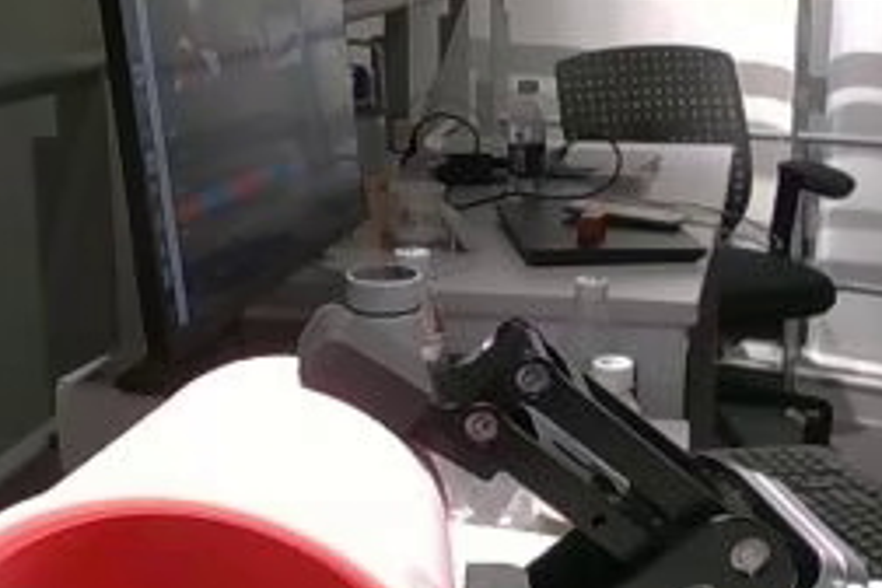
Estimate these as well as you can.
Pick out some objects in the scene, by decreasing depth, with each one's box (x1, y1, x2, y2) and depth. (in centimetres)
1. black office chair: [556, 46, 854, 444]; 284.5 cm
2. clear plastic bottle: [508, 77, 546, 182]; 258.5 cm
3. black laptop: [497, 196, 707, 266]; 178.2 cm
4. clear plastic bottle: [567, 273, 612, 378]; 144.2 cm

